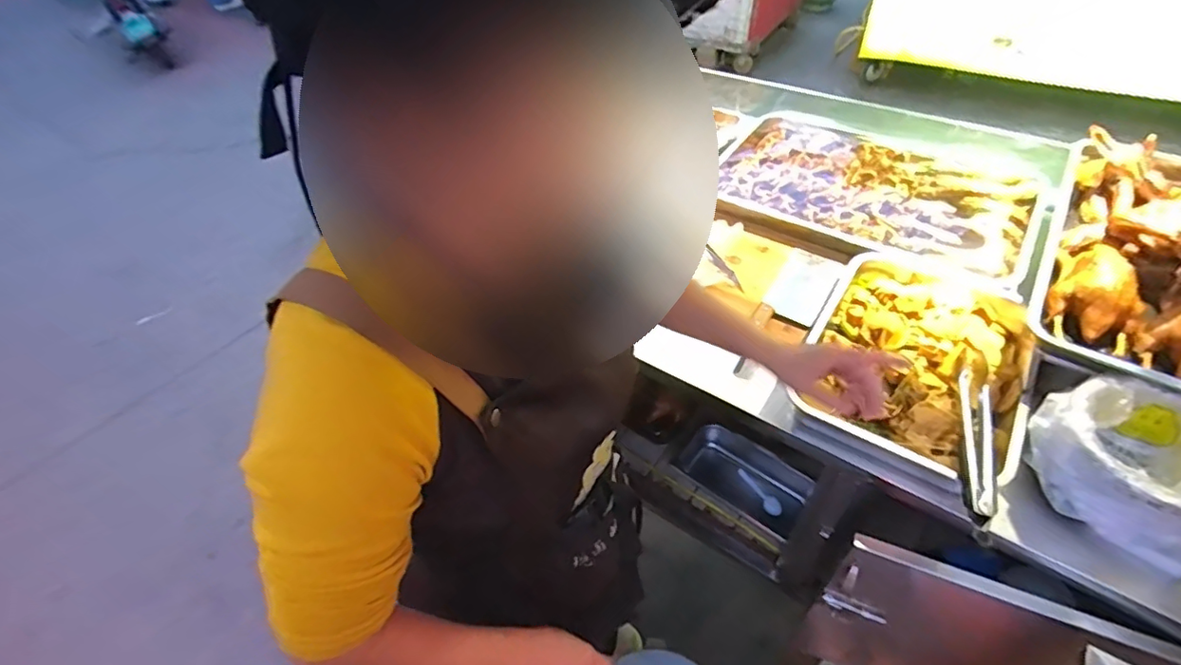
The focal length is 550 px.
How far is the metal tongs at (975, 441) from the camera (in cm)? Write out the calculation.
Opposite edges: (972, 359), (983, 525)
Physical size: about 22.0 cm
Size in pixels = sqrt((983 - 972)^2 + (525 - 359)^2) = 166 px
Distance from the camera = focal length * physical size / size in pixels = 550 * 22.0 / 166 = 72.9 cm
